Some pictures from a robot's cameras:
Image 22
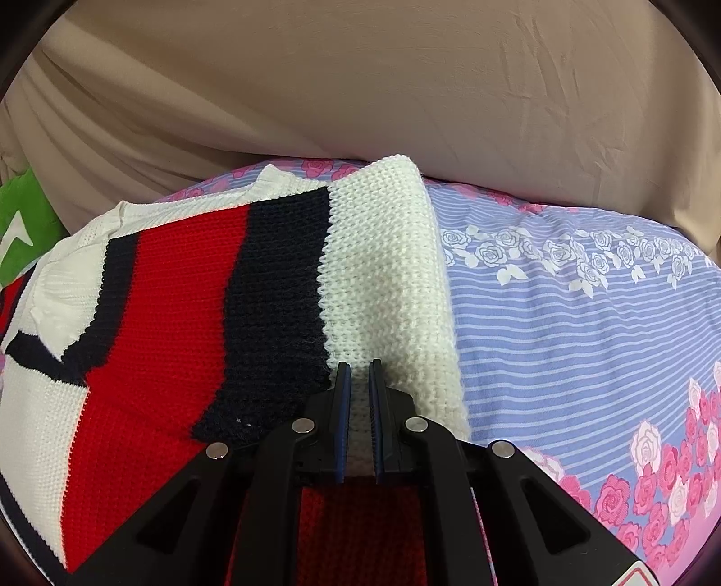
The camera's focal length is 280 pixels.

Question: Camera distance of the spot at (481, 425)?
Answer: ~0.096 m

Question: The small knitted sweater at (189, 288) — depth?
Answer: ~0.138 m

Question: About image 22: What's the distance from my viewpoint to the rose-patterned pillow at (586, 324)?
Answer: ~0.115 m

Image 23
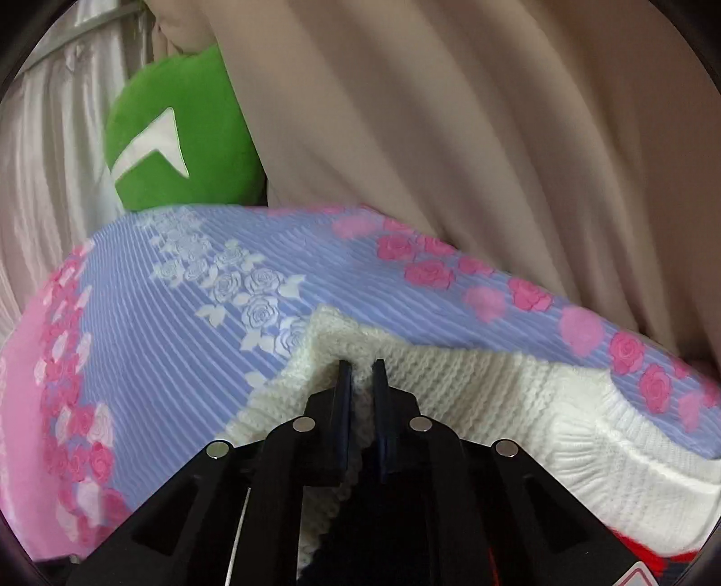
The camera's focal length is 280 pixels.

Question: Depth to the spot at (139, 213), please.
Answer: ~0.297 m

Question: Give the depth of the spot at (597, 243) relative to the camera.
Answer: ~0.113 m

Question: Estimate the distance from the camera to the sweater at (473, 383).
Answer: ~0.114 m

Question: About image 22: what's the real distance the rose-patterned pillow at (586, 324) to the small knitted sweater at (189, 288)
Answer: ~0.222 m

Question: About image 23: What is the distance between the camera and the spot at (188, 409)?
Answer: ~0.126 m

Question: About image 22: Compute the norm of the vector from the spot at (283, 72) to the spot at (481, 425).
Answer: ~0.244 m

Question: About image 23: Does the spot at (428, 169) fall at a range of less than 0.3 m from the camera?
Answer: yes

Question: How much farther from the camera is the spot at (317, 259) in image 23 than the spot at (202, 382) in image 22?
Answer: 0.091 m

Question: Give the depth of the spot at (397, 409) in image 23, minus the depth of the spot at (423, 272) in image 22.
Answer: -0.028 m

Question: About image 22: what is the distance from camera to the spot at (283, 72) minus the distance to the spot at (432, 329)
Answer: ~0.037 m

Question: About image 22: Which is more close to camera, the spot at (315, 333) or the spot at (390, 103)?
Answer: the spot at (315, 333)

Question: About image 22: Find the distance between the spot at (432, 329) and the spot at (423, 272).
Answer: ~0.025 m

